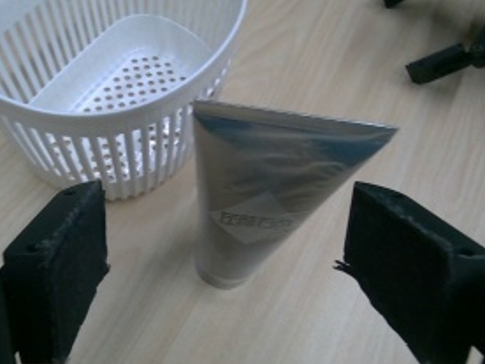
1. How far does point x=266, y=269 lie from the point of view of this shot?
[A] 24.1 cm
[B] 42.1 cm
A
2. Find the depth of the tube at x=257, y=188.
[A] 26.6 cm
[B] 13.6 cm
B
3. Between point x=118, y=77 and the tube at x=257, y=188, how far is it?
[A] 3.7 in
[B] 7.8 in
B
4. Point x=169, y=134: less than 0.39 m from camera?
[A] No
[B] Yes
B
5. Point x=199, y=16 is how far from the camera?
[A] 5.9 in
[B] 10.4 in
B
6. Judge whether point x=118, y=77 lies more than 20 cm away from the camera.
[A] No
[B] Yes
B
